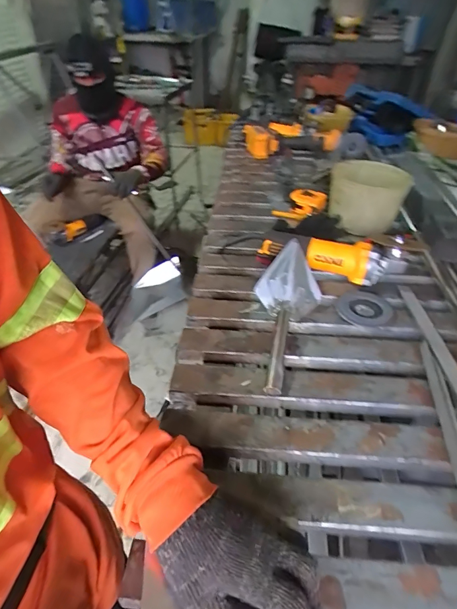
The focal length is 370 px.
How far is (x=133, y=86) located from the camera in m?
2.203

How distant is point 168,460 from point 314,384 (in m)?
0.256

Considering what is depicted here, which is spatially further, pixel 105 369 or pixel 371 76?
pixel 371 76

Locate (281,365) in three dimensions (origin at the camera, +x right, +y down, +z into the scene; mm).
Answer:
(73, 85, 514)

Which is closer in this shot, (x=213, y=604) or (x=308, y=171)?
(x=213, y=604)

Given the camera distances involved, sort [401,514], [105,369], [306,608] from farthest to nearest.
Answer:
[401,514], [105,369], [306,608]

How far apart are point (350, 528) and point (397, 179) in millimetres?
680

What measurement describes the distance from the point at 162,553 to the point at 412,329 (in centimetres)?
48.8

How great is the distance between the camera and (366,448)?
44.0cm

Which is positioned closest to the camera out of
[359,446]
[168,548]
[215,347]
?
[168,548]

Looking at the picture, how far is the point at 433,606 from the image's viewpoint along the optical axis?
12.81 inches

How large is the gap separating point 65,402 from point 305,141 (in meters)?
1.188

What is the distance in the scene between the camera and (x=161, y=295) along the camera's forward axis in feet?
6.250

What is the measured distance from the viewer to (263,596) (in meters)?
0.278

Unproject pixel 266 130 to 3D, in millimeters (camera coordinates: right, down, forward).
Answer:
(127, -583, 1244)

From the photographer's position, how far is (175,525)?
308mm

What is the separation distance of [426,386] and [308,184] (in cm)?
72.0

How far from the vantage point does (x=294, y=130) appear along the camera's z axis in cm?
125.9

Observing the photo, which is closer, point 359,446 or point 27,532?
point 27,532

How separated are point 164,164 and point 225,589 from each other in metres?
1.631

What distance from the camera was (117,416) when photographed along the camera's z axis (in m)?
0.337

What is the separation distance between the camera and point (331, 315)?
2.051 ft

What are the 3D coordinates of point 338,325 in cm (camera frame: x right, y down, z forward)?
(18.1, 3.4, 61.1)
